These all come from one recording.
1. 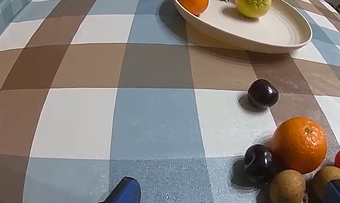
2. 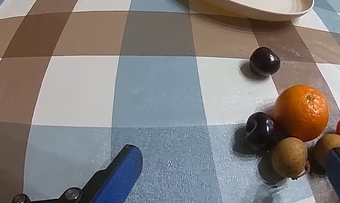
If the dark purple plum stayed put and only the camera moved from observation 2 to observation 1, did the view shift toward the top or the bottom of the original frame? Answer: the top
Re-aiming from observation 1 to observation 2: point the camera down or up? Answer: down
